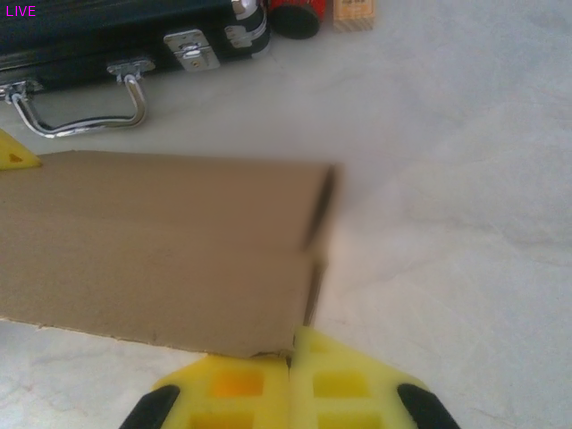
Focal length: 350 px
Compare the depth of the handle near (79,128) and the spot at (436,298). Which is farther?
The handle near (79,128)
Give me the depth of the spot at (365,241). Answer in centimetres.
23.5 cm
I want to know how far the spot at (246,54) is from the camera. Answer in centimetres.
25.6 cm
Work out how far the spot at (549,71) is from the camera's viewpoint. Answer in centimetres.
23.3 cm
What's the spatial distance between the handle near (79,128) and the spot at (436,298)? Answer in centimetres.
29.3 cm
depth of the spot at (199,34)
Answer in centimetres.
22.7 cm
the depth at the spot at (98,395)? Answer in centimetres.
24.8 cm
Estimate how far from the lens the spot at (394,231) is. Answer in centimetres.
23.3 cm
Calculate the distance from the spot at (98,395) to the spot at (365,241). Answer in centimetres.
21.8 cm
